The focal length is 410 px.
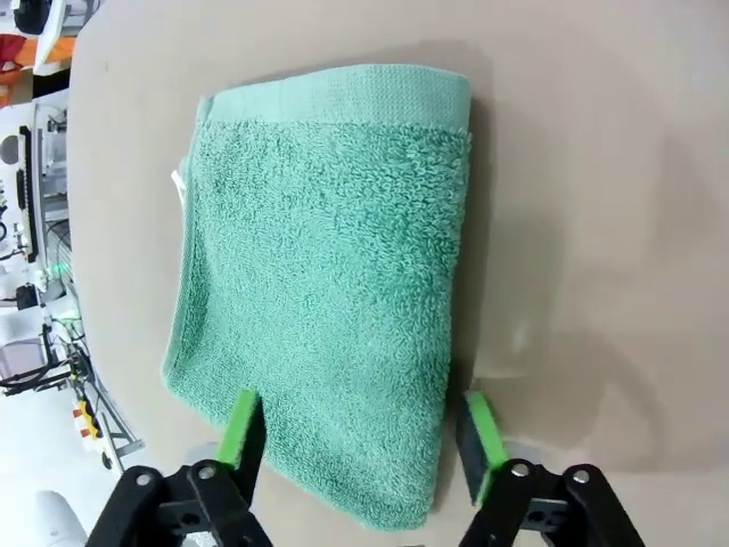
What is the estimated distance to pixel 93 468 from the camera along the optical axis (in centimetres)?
241.3

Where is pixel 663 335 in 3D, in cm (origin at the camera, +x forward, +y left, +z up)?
(9.8, -8.7, -1.6)

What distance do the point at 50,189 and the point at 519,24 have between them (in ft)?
5.25

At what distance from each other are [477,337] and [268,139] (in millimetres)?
116

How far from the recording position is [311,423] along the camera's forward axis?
181 millimetres

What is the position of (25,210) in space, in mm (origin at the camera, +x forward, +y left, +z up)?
(1165, 1294, 275)

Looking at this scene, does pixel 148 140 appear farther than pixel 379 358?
Yes

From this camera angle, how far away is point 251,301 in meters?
0.20

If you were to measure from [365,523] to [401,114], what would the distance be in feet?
0.56

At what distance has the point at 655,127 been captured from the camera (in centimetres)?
8.8

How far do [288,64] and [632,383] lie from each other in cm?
18.9

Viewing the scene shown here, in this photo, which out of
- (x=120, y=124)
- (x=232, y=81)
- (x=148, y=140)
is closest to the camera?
(x=232, y=81)

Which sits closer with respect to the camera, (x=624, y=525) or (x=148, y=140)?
(x=624, y=525)

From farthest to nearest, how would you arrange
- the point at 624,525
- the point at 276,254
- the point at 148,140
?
the point at 148,140
the point at 276,254
the point at 624,525

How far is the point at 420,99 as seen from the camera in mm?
115

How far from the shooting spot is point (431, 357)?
13.6 cm

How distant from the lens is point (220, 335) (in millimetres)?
219

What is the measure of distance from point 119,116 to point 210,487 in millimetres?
383

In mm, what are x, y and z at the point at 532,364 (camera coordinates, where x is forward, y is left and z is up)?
(129, -56, -27)

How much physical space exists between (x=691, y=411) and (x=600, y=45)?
11.3 centimetres

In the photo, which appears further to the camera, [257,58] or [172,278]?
[172,278]

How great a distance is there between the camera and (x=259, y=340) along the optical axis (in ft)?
0.65

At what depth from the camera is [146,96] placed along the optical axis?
27.9 cm
